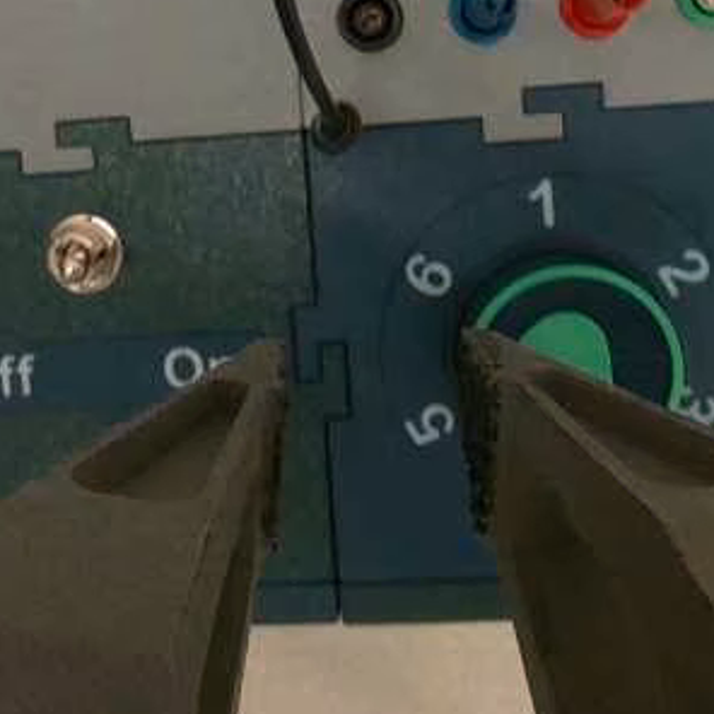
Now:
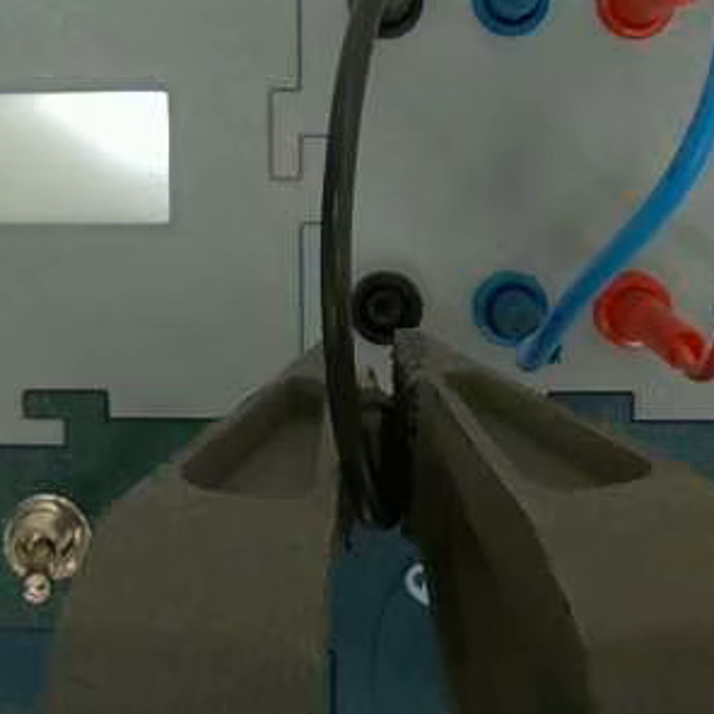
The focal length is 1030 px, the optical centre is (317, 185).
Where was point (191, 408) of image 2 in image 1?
[204, 129]
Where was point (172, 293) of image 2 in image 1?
[180, 23]
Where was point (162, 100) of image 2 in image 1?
out of view
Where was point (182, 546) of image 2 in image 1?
on the gripper
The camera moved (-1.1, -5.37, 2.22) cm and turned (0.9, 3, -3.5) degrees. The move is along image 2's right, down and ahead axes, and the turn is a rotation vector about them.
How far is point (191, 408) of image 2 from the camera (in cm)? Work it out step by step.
In image 1: (204, 129)
Lens distortion: small
Corrected for the turn = (204, 129) rotated by (-0.9, -3, 3.5) degrees = (152, 136)
Disparity in y = 136 − 408 = -272 px
Pixels from centre = 136 − 185 = -49 px
Depth = (focal length × move down − pixels from centre × move ahead) ÷ disparity = (1030 × (-5.37) − (-49) × 2.22) ÷ (-272) = (-5531.1 − (-108.78)) ÷ (-272) = -5422.32 ÷ (-272) = 19.9 cm
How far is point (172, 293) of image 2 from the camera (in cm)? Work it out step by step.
In image 1: (180, 23)
Lens distortion: small
Corrected for the turn = (180, 23) rotated by (-0.9, -3, 3.5) degrees = (135, 29)
Disparity in y = 29 − 293 = -264 px
Pixels from centre = 29 − 185 = -156 px
Depth = (focal length × move down − pixels from centre × move ahead) ÷ disparity = (1030 × (-5.37) − (-156) × 2.22) ÷ (-264) = (-5531.1 − (-346.32)) ÷ (-264) = -5184.78 ÷ (-264) = 19.6 cm
